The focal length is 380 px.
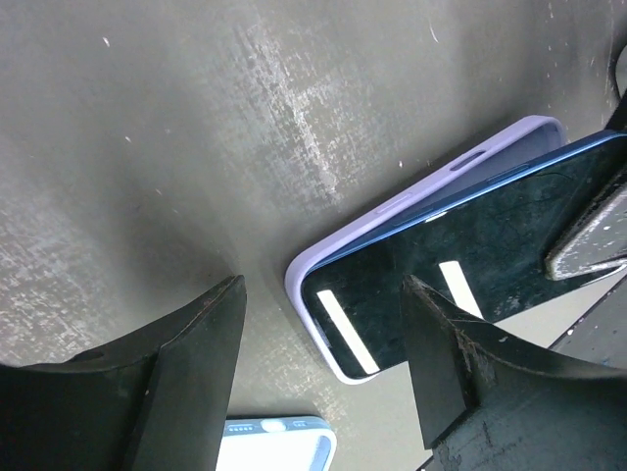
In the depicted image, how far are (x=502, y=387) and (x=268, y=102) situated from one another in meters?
0.114

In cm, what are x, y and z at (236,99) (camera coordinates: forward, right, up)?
(13.2, -2.8, 4.7)

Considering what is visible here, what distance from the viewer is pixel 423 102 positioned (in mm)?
166

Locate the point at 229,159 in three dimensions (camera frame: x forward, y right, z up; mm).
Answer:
(137, -32, 27)

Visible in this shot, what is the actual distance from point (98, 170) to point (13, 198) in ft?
0.080

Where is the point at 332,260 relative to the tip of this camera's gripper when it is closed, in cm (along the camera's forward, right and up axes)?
(0.2, 0.5, 1.0)

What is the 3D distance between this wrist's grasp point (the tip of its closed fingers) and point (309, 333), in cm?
3.2

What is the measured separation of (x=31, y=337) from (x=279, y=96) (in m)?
0.117

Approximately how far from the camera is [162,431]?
0.246 feet

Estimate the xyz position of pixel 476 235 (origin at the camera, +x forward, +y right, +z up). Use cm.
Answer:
(15.7, 6.5, 0.0)

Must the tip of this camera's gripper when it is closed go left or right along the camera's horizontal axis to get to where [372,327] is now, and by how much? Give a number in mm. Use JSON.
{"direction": "right", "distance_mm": 23}

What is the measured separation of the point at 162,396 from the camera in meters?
0.074

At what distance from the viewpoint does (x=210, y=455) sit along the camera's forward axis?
4.13 inches

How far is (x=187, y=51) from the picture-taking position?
0.396 ft

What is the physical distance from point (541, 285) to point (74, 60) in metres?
0.196

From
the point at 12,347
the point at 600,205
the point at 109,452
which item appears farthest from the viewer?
the point at 600,205

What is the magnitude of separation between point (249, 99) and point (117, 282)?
7.8cm

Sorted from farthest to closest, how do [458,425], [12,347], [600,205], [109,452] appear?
[600,205] > [12,347] > [458,425] > [109,452]

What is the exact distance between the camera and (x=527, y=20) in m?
0.178

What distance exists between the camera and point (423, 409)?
0.114 m

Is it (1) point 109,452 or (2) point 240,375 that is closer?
(1) point 109,452

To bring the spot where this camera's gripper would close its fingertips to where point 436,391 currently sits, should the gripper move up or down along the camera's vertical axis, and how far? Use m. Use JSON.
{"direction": "down", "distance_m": 0.022}

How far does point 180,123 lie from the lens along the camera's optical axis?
0.126 m

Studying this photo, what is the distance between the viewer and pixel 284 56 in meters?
0.134

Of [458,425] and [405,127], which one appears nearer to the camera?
[458,425]

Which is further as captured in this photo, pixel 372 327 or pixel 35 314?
pixel 372 327
